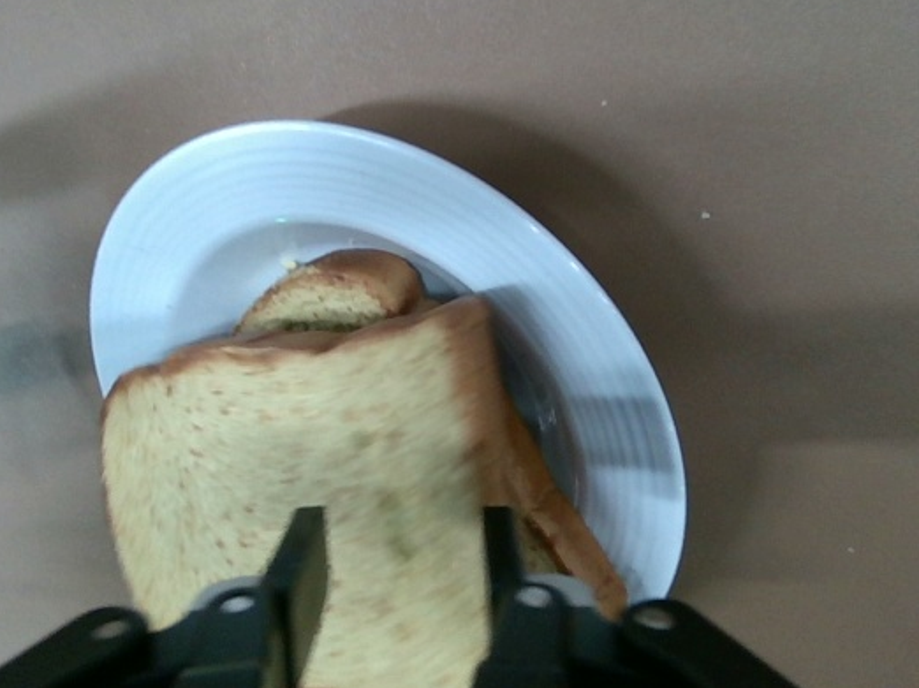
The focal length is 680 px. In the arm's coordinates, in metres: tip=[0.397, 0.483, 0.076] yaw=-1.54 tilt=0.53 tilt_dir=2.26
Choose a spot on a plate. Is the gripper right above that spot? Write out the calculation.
Plate: at (250, 201)
Spot straight below the gripper: (406, 534)
Gap right in the image ≈ -0.069 m
Gap up in the image ≈ 0.064 m
Image right, in the arm's axes = (cos(yaw), sin(yaw)) = (cos(-1.54), sin(-1.54)) = (0.031, -1.000)
Image up, in the arm's axes = (-sin(yaw), cos(yaw)) = (1.000, 0.031)
Move = gap right × image right + gap up × image up = -0.069 × (0.031, -1.000) + 0.064 × (1.000, 0.031) = (0.062, 0.071) m
New position = tip + move = (0.397, 0.483) + (0.062, 0.071) = (0.459, 0.554) m
Length of the move = √(0.062² + 0.071²) = 0.094 m
Lined up (within 0.02 m)? 0.094 ≥ 0.02, so no
